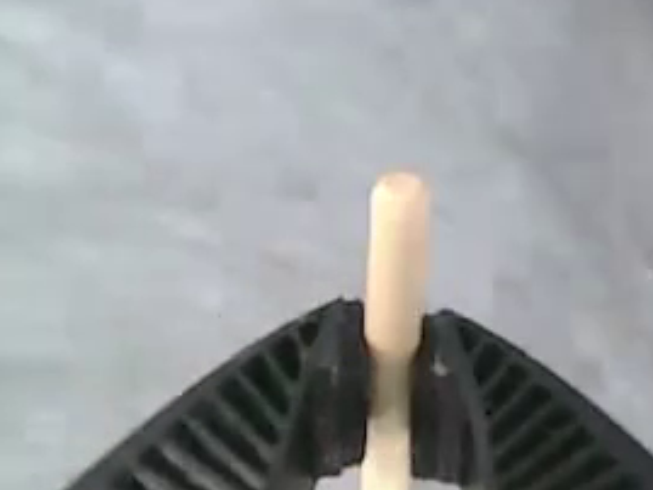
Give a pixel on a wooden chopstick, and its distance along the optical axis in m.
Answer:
(399, 221), 0.133 m

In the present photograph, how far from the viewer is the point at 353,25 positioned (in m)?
0.186

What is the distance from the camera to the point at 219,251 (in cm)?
20.5

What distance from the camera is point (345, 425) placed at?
0.124 metres

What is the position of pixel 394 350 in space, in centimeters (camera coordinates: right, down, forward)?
(0.8, 1.3, 13.6)

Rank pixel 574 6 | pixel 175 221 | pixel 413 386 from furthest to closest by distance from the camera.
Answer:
pixel 175 221 > pixel 574 6 > pixel 413 386

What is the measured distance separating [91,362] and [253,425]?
0.360ft

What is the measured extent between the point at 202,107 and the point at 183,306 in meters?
0.038

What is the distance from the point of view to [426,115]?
0.618 feet

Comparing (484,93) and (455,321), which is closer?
(455,321)

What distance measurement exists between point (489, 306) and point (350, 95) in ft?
0.149

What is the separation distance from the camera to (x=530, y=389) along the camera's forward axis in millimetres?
116

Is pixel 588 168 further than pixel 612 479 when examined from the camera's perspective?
Yes

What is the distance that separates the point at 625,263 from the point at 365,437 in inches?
3.03

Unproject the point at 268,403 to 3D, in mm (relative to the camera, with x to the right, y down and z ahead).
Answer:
(-6, 17, 119)

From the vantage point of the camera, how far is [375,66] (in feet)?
0.614

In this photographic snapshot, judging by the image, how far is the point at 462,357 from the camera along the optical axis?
125 millimetres

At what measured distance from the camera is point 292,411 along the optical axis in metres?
0.115
